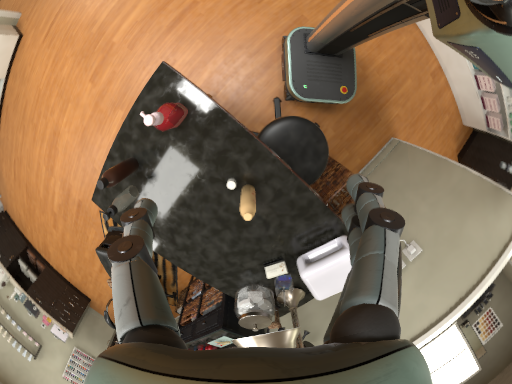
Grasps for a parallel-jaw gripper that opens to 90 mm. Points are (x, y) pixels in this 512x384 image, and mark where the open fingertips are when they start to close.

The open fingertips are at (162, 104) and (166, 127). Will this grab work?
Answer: No

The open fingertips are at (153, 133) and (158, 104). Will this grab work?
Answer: Yes

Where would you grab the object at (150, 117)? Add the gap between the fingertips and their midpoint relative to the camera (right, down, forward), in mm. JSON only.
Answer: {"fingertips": [[150, 127], [154, 108]], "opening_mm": 45, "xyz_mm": [-238, -170, 384]}

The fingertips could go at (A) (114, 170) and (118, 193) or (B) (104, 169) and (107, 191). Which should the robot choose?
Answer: B

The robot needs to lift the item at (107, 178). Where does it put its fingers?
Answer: [[103, 170], [112, 188]]

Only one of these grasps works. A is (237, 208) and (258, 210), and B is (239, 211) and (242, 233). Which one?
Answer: A

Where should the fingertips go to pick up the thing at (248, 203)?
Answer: [[232, 209], [263, 207]]

